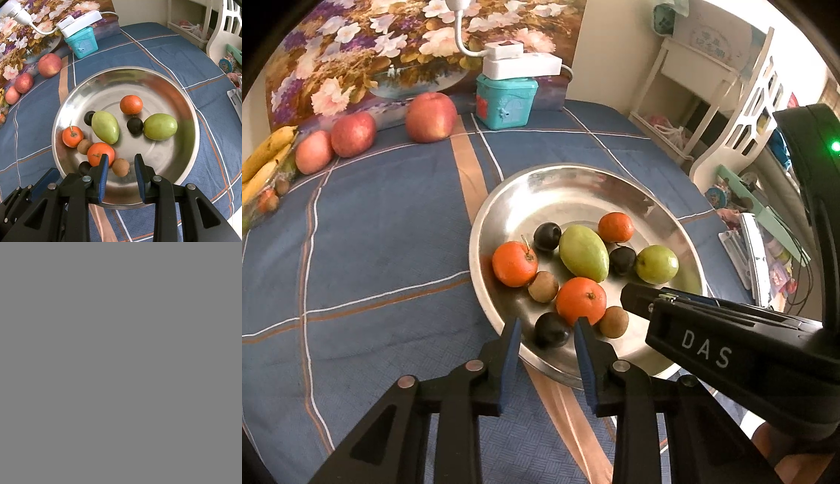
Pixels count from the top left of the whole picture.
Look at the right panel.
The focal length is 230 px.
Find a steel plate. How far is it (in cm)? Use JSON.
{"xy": [504, 193], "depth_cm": 20.2}
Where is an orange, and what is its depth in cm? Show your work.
Pixel: (581, 300)
Opposite edges: (555, 300), (606, 300)
Size in the image = 606 − 555 = 51 px
Actual size ≈ 3.9 cm
Distance = focal length × actual size / size in the image = 230 × 3.9 / 51 = 17.6 cm
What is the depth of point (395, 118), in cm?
27.0
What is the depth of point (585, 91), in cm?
45.1
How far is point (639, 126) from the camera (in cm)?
51.5
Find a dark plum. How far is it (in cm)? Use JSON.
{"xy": [551, 334], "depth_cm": 15.5}
